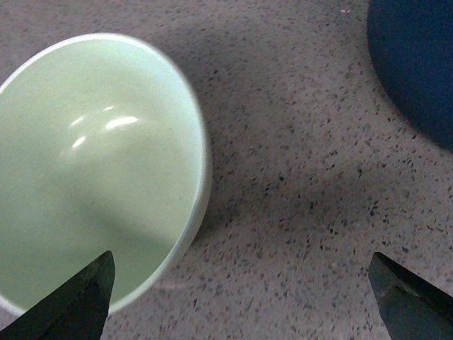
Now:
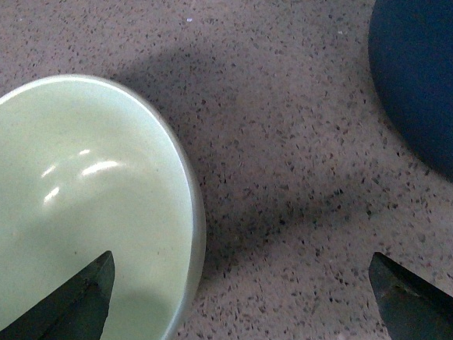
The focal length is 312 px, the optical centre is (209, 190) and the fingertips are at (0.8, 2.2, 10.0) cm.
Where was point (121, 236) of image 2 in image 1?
[135, 187]
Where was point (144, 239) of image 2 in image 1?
[156, 190]
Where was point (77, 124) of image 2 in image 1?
[105, 79]
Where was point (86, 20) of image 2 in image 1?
out of view
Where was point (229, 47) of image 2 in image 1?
[241, 23]
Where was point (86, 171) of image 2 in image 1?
[109, 125]
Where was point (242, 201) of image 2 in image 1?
[245, 160]
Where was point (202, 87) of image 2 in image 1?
[215, 58]
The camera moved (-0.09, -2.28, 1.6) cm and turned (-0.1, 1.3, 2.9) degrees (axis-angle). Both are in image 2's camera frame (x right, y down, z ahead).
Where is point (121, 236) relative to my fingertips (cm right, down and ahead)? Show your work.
Match in image 1: (135, 187)
Lens distortion: small
Without the rotation = (135, 187) rotated by (0.1, -1.3, -2.9) degrees = (127, 190)
Disparity in y = 190 - 236 = -46 px
Pixels from centre = 190 - 190 = 0 px
Depth = (focal length × move down - pixels from centre × move ahead) / disparity = (312 × (-2.28) - 0 × 1.6) / (-46) = (-711.36 - 0) / (-46) = -711.36 / (-46) = 15.5 cm
Right of the camera = (x - centre x) × depth / focal length = (121 - 209) × 15.5 / 312 = -4.4 cm
Down from the camera = (y - centre y) × depth / focal length = (236 - 190) × 15.5 / 312 = 2.3 cm
From the fingertips = (right, down, depth) - fingertips = (-4.4, 2.3, 15.5) - (0.8, 2.2, 10.0) = (-5.2, 0.1, 5.5) cm
Would the fingertips close on that exact spot? no
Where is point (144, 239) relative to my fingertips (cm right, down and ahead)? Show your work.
Match in image 1: (156, 190)
Lens distortion: small
Without the rotation = (156, 190) rotated by (0.1, -1.3, -2.9) degrees = (149, 192)
Disparity in y = 192 - 239 = -47 px
Pixels from centre = 192 - 190 = 2 px
Depth = (focal length × move down - pixels from centre × move ahead) / disparity = (312 × (-2.28) - 2 × 1.6) / (-47) = (-711.36 - 3.2) / (-47) = -714.56 / (-47) = 15.2 cm
Right of the camera = (x - centre x) × depth / focal length = (144 - 209) × 15.2 / 312 = -3.2 cm
Down from the camera = (y - centre y) × depth / focal length = (239 - 190) × 15.2 / 312 = 2.4 cm
From the fingertips = (right, down, depth) - fingertips = (-3.2, 2.4, 15.2) - (0.8, 2.2, 10.0) = (-4.0, 0.2, 5.2) cm
Would the fingertips close on that exact spot? no
